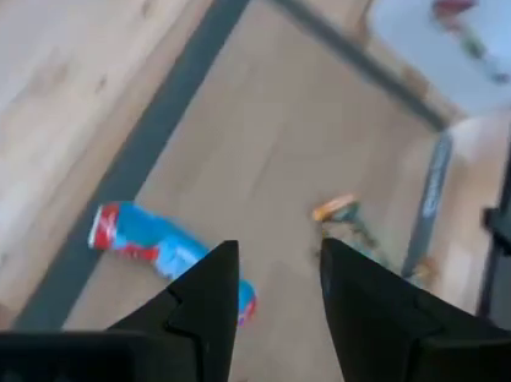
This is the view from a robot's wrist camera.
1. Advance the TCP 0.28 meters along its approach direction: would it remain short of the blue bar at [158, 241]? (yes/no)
No
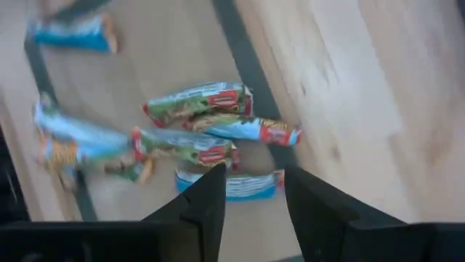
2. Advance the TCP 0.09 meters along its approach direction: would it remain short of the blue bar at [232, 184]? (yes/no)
Yes
